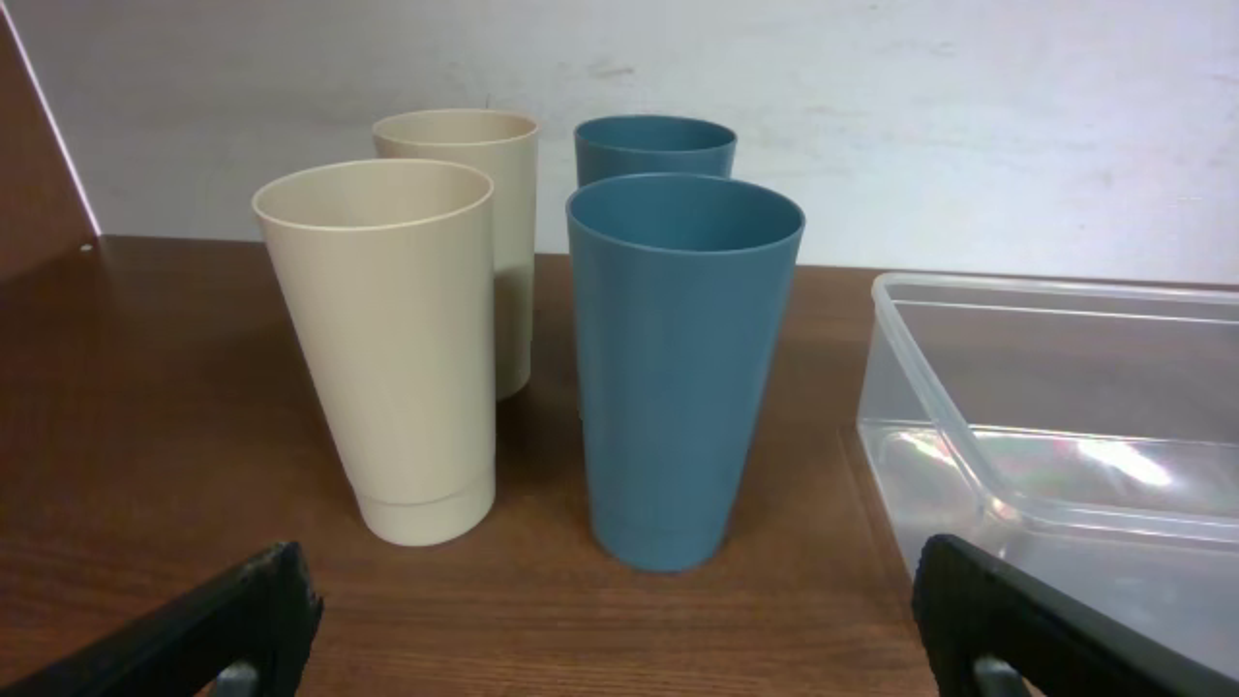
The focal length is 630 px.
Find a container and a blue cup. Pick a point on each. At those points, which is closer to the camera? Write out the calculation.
Container: pixel (1048, 423), depth ≈ 38.8 cm
Blue cup: pixel (655, 301), depth ≈ 21.3 cm
Depths: 21.3 < 38.8
Closer to the camera: blue cup
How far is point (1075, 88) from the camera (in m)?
0.530
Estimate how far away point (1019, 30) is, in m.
0.510
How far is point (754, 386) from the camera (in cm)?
24.6
